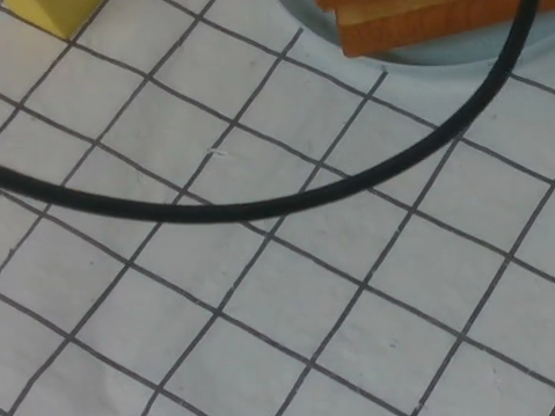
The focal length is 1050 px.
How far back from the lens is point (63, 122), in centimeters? 52.3 cm
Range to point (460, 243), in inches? 17.4 in
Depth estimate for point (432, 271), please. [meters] 0.438 m
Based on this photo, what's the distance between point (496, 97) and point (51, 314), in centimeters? 21.8 cm
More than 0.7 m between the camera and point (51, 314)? No
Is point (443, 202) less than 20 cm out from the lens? No
